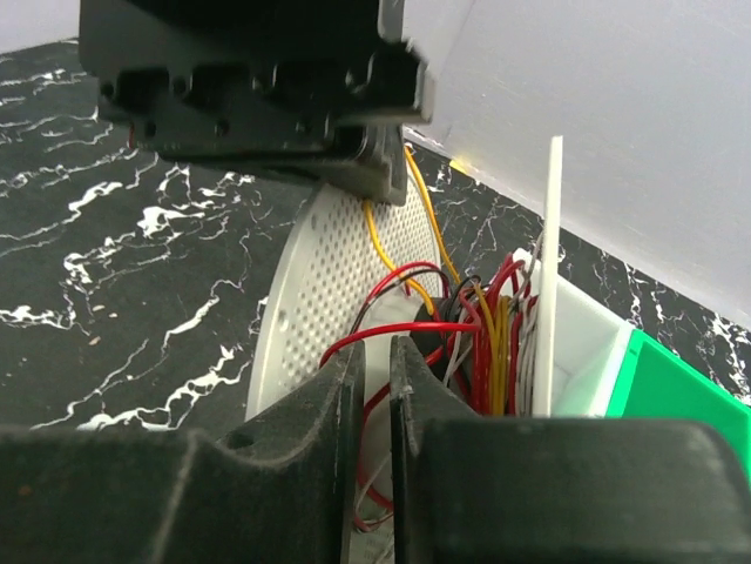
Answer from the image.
depth of the white round perforated plastic spool @ (330, 267) (centimeters): 15.4
distance, fingertips to the green plastic bin @ (662, 388) (centimeters): 37.7
L/R of the white round perforated plastic spool @ (330, 267) w.r.t. gripper: left
